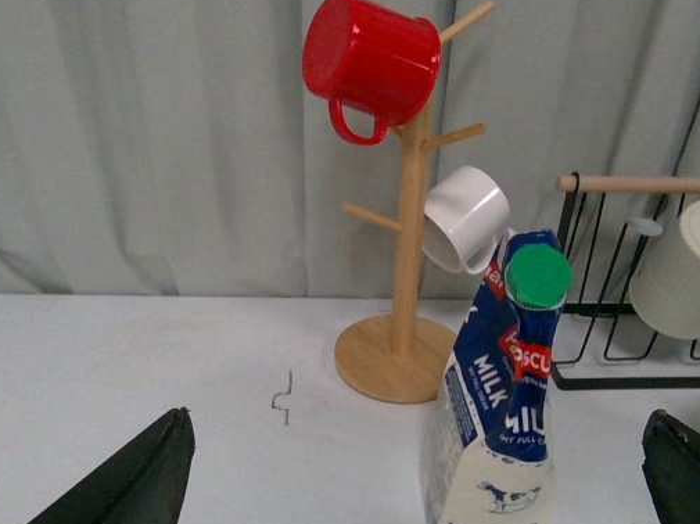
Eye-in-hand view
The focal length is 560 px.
Q1. Which horizontal side of the milk at 503,415 does the robot's hand occupy in the photo?
A1. Left

Q2. Looking at this image, if the gripper moves 5.6 centimetres forward, will the fingertips stop short of the milk at 503,415? Answer yes or no.
A2. Yes

